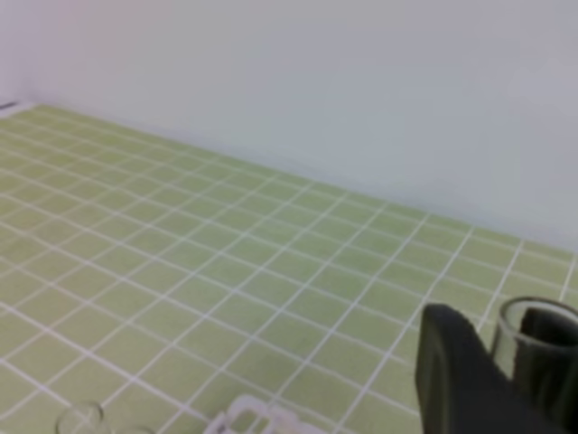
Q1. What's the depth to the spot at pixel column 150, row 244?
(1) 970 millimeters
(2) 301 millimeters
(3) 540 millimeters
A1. 3

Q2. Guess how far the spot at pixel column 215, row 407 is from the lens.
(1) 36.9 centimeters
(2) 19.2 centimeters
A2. 1

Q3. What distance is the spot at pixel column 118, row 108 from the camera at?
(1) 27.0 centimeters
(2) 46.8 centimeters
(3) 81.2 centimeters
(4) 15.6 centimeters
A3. 3

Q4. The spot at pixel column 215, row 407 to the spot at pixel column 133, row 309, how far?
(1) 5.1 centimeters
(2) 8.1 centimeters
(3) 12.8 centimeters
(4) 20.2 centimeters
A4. 3

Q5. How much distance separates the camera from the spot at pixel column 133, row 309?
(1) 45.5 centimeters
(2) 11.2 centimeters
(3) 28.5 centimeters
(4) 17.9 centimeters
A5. 1

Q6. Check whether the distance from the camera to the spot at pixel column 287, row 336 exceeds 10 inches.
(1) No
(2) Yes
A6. 2

